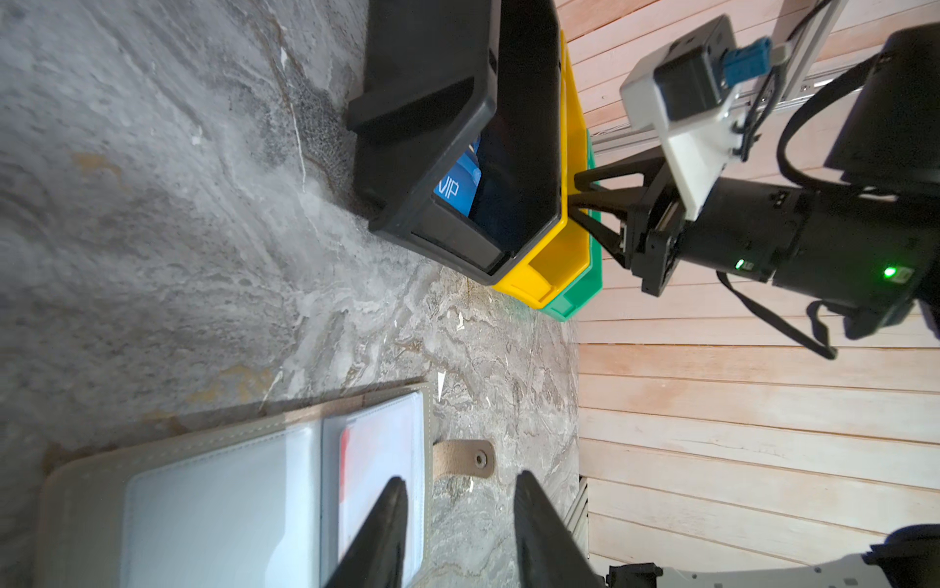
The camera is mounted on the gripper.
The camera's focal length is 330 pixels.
Compute the up-down displacement of the black bin seen at (461, 80) from the gripper's pointing axis in the gripper's frame. Measure in centimetres. Reply in plain English. To bring the jaws onto the black bin seen at (461, 80) vertically in the wrist view, the gripper should travel 10.2 cm up.
What's the lateral misalignment of the black bin seen at (461, 80) relative to the jaws, in centimetres? Reply in plain English. To line the gripper up with the black bin seen at (461, 80), it needs to move 0.3 cm right.
Along the approach direction, how far must the gripper still advance to reach the black bin seen at (461, 80), in centimetres? Reply in plain English. Along where the gripper points, the separation between its tips and the black bin seen at (461, 80) is 8.6 cm.
